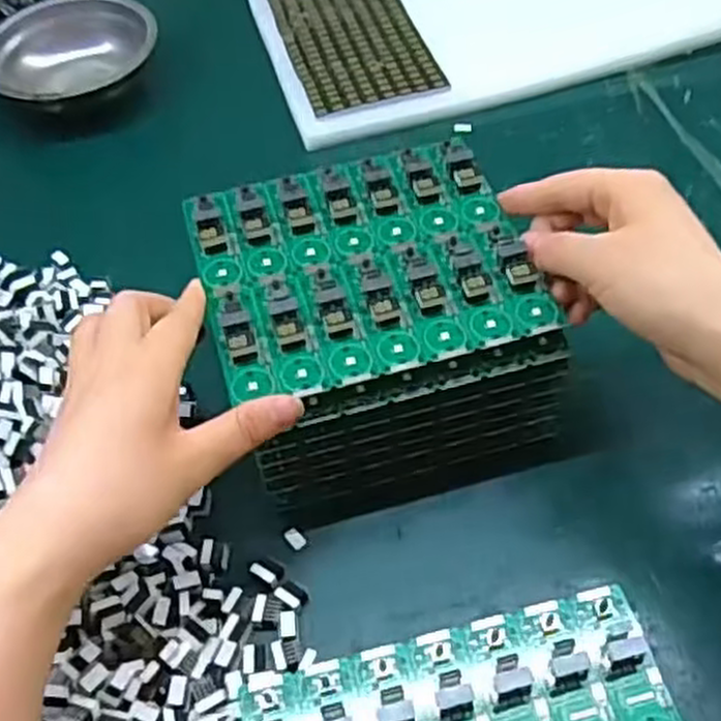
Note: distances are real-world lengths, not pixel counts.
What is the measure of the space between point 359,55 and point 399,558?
0.380m

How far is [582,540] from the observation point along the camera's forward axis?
387 mm

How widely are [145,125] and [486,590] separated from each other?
1.508ft

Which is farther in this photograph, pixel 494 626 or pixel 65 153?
pixel 65 153

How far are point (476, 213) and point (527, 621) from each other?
0.639 feet

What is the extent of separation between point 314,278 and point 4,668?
0.204 m

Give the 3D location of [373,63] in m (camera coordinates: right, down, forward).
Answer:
(0.010, -0.211, 0.600)

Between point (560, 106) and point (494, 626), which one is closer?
point (494, 626)

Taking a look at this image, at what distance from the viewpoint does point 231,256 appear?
39.7cm

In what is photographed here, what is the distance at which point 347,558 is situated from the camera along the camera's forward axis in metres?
0.391

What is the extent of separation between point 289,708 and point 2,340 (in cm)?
24.8

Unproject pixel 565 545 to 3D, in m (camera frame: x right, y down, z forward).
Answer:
(0.096, 0.087, 0.388)

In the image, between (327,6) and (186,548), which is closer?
(186,548)

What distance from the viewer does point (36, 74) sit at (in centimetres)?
63.1

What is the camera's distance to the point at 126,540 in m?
0.298

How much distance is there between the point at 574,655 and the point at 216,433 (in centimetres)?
15.8

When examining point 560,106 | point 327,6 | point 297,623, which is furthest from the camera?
point 327,6

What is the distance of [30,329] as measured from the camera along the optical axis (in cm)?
45.4

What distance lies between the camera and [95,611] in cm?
34.9

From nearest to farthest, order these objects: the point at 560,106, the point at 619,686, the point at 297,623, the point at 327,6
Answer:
the point at 619,686
the point at 297,623
the point at 560,106
the point at 327,6

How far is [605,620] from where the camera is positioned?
0.309 metres

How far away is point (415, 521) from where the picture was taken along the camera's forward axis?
40.1 centimetres

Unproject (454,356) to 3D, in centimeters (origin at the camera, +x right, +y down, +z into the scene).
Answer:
(4.1, -0.2, 36.0)
